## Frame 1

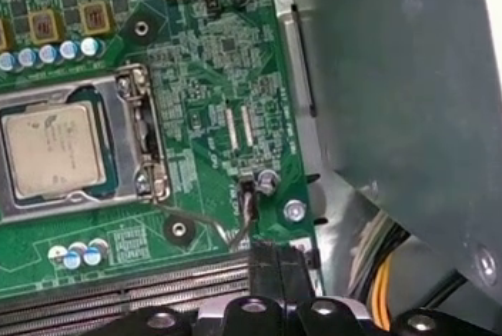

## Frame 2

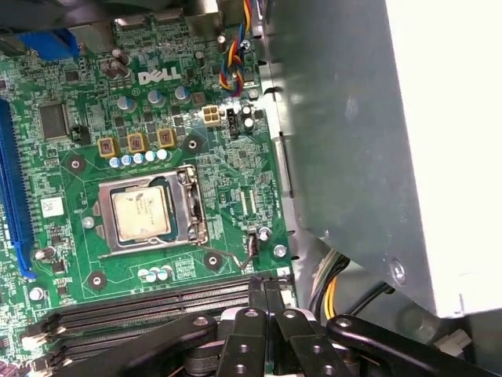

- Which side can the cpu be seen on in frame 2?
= left
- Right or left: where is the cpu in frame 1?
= left
